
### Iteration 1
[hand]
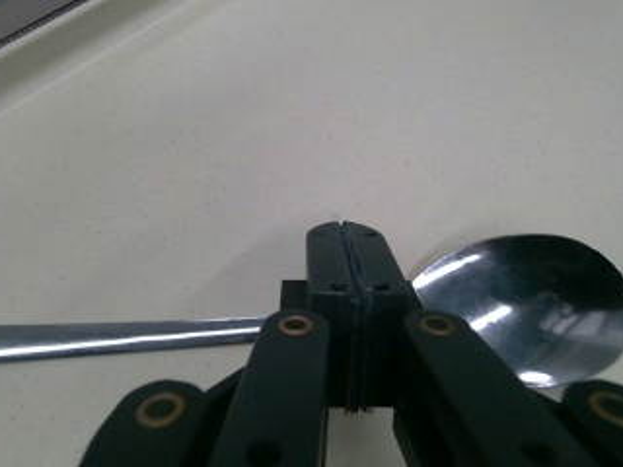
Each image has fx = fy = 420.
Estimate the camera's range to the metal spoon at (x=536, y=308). 9.3cm

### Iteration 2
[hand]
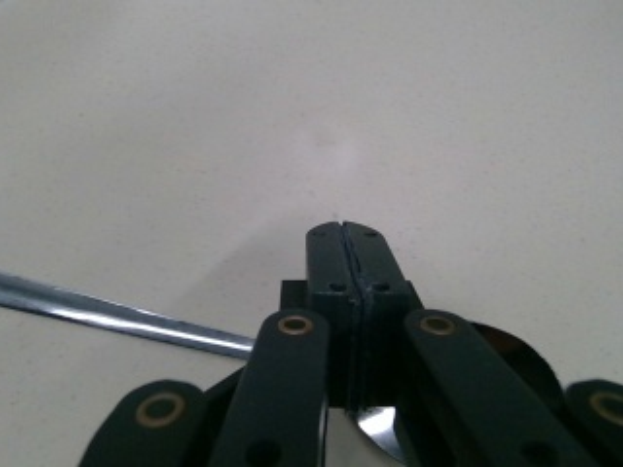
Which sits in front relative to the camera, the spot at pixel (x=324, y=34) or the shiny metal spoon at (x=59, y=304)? the shiny metal spoon at (x=59, y=304)
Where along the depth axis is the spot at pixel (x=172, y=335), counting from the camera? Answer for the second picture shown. 11.1cm
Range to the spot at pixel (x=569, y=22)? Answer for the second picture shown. 17.0cm

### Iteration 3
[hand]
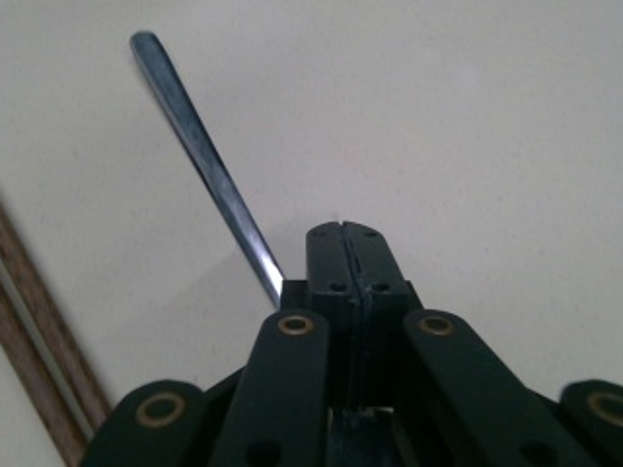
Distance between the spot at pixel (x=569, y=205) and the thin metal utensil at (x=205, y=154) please 11.5cm
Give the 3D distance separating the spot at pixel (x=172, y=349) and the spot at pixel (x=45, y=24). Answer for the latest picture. 12.5cm
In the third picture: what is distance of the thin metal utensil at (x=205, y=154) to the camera 13.0cm
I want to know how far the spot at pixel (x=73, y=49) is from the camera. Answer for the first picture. 13.6cm
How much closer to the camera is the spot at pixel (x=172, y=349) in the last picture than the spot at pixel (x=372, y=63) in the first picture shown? 3.9cm
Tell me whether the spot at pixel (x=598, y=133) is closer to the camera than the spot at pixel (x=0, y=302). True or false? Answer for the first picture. false
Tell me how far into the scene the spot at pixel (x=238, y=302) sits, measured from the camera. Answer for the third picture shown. 11.4cm
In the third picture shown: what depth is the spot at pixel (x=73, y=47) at 14.2cm
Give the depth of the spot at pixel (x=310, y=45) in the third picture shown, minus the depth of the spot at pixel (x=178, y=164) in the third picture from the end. 2.5cm
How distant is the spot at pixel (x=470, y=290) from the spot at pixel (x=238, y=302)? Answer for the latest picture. 6.6cm
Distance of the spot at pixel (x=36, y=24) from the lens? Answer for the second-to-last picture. 14.6cm
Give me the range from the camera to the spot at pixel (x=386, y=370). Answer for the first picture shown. 7.6cm
